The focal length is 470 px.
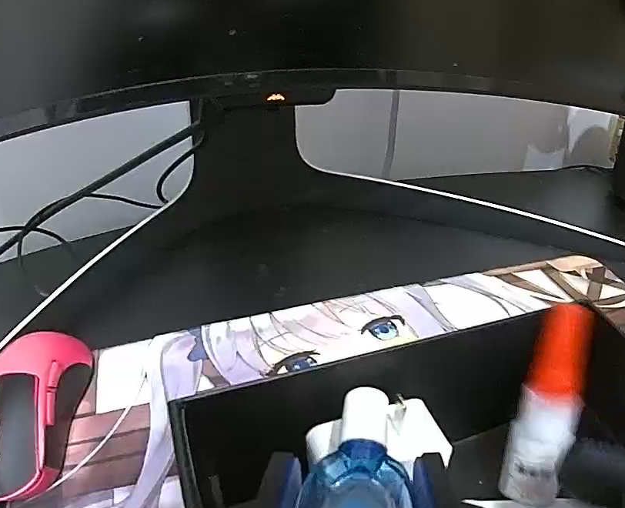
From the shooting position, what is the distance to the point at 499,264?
34.3cm

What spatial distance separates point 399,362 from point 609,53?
289mm

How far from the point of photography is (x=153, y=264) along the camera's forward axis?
35.5 centimetres

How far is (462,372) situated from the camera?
0.574 feet

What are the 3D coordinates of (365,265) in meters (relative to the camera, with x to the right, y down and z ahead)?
(0.038, 0.008, 0.340)

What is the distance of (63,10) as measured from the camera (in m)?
0.180

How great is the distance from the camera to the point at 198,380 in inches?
9.71

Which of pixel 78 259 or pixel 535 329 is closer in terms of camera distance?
pixel 535 329

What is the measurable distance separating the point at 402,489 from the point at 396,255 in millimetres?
260

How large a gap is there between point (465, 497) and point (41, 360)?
21.6cm

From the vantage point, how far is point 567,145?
582 millimetres

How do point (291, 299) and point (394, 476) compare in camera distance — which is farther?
point (291, 299)

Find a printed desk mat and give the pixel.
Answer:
[283,334]

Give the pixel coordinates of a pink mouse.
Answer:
[21,426]

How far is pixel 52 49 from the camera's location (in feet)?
0.614

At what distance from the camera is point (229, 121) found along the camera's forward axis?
1.227 feet

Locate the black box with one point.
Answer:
(475, 349)

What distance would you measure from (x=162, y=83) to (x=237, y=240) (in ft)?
0.595

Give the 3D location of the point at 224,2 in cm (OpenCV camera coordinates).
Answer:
(-4.4, -12.3, 20.4)

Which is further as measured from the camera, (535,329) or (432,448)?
(535,329)
